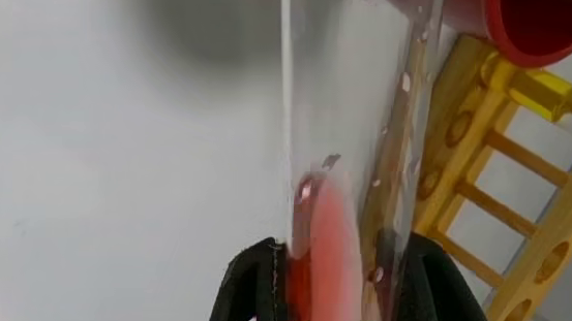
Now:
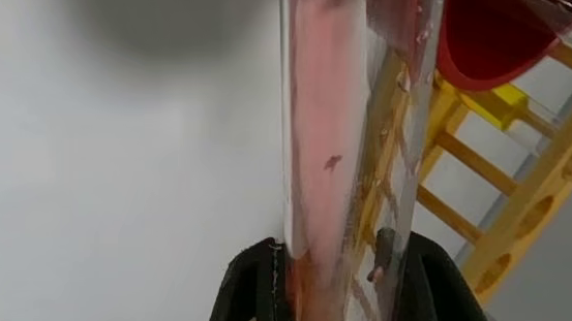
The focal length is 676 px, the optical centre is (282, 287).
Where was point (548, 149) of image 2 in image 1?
out of view
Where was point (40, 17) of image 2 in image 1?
[119, 25]
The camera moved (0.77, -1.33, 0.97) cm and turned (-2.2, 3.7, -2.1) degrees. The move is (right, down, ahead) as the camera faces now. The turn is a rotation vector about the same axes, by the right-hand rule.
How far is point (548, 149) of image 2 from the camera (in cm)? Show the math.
Match in image 1: out of view, so can't triangulate
Estimated depth: about 25.5 cm
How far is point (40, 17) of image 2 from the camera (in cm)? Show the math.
Match in image 1: (119, 25)
Lens distortion: small
With the camera's turn undone = (119, 25) rotated by (2.2, -3.7, 2.1) degrees = (80, -17)
Disparity in x = 80 - 40 = 40 px
Pixels from centre = 80 - 282 = -202 px
Depth = (focal length * move right - pixels from centre * move ahead) / disparity = (676 * 0.77 - (-202) * 0.97) / 40 = (520.52 - (-195.94)) / 40 = 716.46 / 40 = 17.9 cm
